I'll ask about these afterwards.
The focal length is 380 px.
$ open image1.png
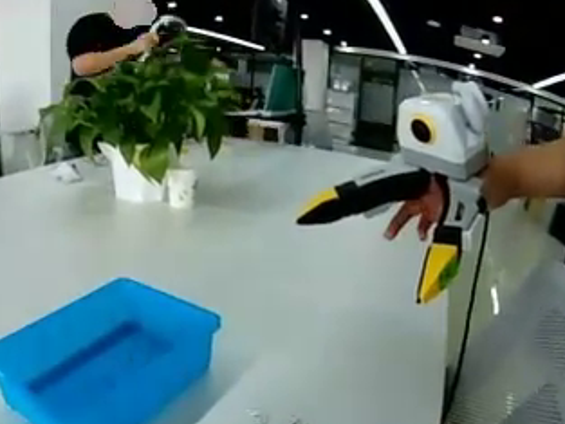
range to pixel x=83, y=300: 0.30 metres
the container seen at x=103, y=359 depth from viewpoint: 0.29 metres
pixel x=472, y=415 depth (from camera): 0.31 metres
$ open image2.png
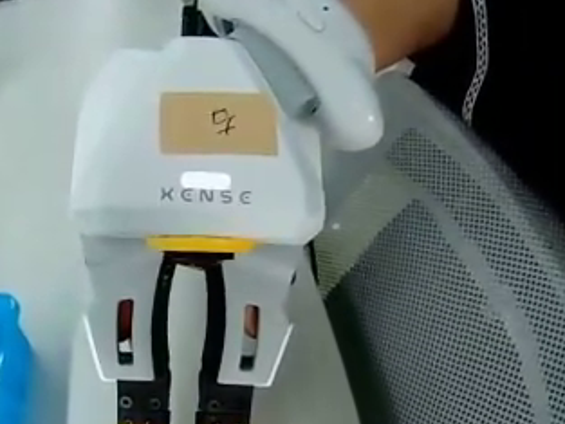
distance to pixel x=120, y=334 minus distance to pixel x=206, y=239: 0.05 metres
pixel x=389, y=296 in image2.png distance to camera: 0.30 metres
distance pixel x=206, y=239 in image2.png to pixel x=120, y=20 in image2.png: 0.93 metres
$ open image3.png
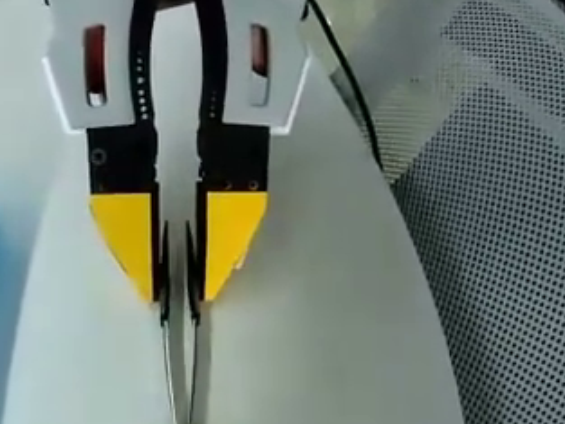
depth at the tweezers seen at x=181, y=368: 0.13 metres
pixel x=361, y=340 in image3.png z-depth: 0.15 metres
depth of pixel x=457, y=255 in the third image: 0.21 metres
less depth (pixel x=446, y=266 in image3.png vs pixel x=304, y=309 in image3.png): pixel x=304, y=309 in image3.png
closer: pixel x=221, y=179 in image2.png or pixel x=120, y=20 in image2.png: pixel x=221, y=179 in image2.png
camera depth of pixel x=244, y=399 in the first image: 0.28 metres
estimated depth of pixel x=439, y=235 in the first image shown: 0.32 metres
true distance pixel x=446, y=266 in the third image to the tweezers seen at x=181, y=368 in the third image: 0.17 metres
